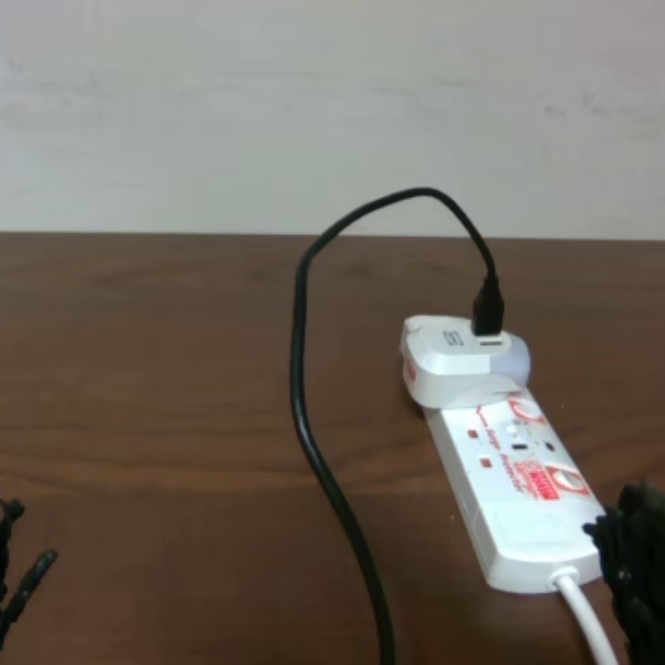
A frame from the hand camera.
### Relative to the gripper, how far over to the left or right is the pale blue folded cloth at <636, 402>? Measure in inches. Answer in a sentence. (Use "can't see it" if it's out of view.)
can't see it

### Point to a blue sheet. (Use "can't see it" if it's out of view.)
can't see it

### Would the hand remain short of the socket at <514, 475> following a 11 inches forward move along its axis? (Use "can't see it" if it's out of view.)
No

